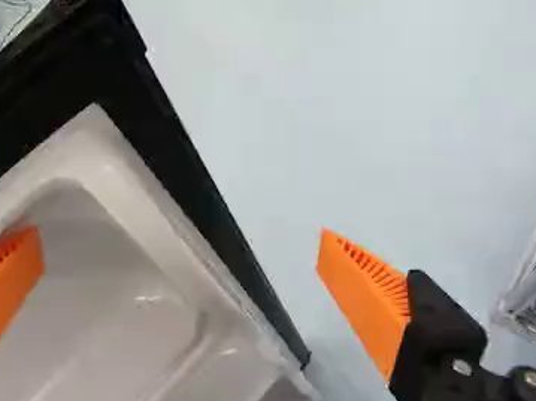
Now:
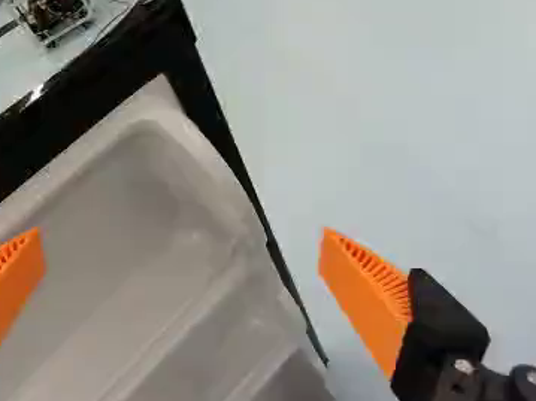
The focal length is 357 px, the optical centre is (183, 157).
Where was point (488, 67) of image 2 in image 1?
[368, 30]
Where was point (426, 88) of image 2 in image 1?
[320, 56]
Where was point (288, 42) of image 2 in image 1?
[195, 28]
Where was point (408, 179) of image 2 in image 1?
[315, 139]
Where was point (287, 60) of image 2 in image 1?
[196, 45]
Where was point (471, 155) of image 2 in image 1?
[363, 109]
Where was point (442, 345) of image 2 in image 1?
on the gripper
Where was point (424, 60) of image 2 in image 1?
[315, 30]
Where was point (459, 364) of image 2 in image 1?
on the gripper
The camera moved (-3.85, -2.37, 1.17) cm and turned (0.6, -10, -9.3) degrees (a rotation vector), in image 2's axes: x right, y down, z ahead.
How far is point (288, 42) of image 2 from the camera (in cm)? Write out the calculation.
In image 1: (195, 28)
Lens distortion: small
Corrected for the turn = (195, 28) rotated by (-0.6, 10, 9.3) degrees = (279, 38)
Parallax in x = 279 - 288 = -9 px, too small to triangulate
Depth by eye ≈ 163.7 cm
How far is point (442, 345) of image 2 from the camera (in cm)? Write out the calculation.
In image 1: it moves with the camera, so can't triangulate
Depth by eye ≈ 11.0 cm
